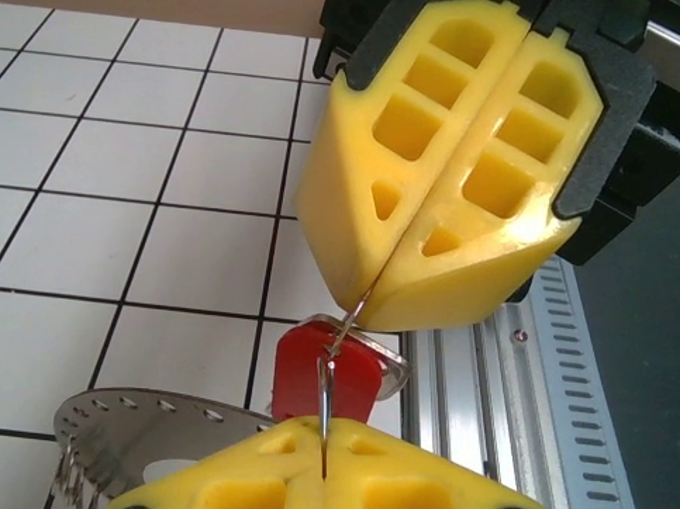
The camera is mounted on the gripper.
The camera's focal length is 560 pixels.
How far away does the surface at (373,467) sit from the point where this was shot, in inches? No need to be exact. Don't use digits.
three inches
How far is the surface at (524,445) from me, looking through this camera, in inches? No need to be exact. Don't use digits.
fourteen inches
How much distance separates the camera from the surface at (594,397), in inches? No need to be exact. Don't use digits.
fifteen inches
